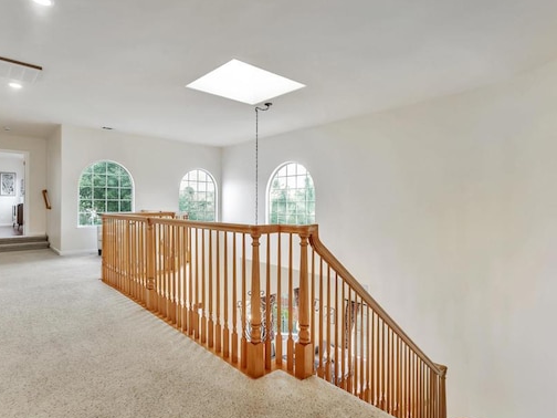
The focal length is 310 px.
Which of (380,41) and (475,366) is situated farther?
(475,366)

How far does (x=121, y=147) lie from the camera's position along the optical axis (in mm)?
6403

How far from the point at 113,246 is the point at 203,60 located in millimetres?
2447

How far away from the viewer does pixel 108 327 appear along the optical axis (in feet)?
8.11

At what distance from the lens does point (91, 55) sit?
2.89m

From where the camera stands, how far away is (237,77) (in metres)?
4.11

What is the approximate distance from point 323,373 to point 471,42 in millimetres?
3088

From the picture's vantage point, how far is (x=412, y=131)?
15.6ft

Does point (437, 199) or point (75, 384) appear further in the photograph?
point (437, 199)

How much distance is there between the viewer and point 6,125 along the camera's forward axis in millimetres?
5544

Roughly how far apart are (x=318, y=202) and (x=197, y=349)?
4.21 metres

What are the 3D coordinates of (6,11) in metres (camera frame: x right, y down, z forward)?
(-2.11, -1.53, 2.17)

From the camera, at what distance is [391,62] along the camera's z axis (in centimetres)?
329

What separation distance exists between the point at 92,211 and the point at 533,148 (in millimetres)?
7177

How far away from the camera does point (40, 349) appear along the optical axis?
80.6 inches

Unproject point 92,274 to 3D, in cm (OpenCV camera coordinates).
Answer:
(-273, 96, 425)

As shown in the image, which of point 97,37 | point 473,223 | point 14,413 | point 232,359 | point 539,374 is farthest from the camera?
point 473,223

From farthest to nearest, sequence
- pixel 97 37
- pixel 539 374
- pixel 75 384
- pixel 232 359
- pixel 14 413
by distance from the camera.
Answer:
1. pixel 539 374
2. pixel 97 37
3. pixel 232 359
4. pixel 75 384
5. pixel 14 413

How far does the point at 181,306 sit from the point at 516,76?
4381 mm

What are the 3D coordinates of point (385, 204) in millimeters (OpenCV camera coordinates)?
(1662, -81, 5081)

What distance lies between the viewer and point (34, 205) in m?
6.73

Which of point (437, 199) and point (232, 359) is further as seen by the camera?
point (437, 199)

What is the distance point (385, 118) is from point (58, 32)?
14.5ft
